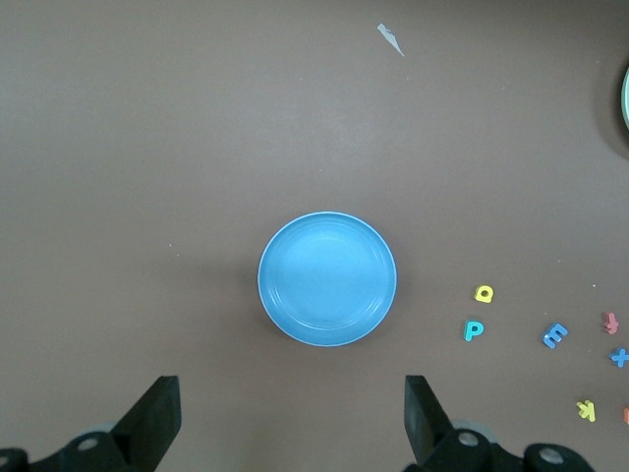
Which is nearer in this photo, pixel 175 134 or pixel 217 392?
pixel 175 134

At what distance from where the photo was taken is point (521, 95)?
53.7 centimetres

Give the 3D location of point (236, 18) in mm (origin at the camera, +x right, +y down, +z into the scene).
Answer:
(-111, -305, 518)

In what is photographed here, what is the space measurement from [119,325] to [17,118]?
32.8 centimetres

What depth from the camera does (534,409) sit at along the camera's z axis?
601 millimetres

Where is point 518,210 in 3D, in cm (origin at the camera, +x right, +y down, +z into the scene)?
(29.6, -4.4, 55.8)

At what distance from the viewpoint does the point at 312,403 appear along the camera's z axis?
0.59 metres

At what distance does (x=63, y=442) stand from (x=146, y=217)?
1.268 feet

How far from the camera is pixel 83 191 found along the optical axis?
1.793 ft

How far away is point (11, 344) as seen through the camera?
1.889 ft

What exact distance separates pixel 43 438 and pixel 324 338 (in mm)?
475

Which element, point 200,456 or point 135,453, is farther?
point 200,456

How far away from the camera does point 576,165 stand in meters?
0.55

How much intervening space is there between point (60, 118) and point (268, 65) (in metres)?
0.30

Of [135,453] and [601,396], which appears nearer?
[135,453]

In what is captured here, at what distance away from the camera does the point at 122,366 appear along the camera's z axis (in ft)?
1.91

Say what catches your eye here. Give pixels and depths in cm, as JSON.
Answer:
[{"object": "blue plate", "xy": [326, 278], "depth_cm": 56.3}]

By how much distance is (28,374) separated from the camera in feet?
1.91
